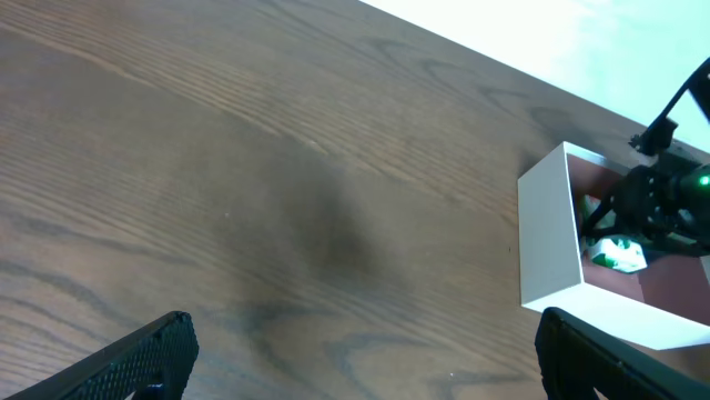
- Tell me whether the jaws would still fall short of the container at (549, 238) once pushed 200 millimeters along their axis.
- yep
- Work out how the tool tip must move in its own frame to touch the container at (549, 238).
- right by 218 millimeters, down by 147 millimeters and forward by 279 millimeters
